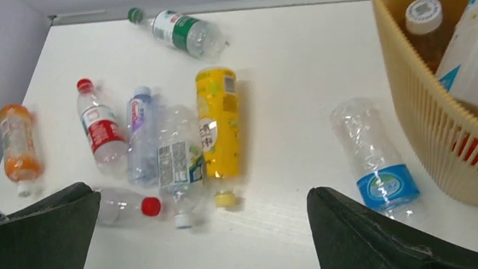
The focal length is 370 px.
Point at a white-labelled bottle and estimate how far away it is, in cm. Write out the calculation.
Pixel: (141, 105)
Opposite edges: (143, 86), (143, 186)
Apparent span = 186 - 86 = 100 px
True span: about 18.5 cm
Distance from the camera = focal length * true span / apparent span = 370 * 18.5 / 100 = 68.5 cm
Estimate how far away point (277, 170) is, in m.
0.559
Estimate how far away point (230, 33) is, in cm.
67.8
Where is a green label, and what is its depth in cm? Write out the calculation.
Pixel: (184, 24)
Opposite edges: (177, 48), (188, 16)
Apparent span = sqrt((188 - 177)^2 + (48 - 16)^2) = 34 px
True span: about 5.8 cm
Distance from the camera = focal length * true span / apparent span = 370 * 5.8 / 34 = 63.1 cm
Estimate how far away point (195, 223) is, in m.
0.593
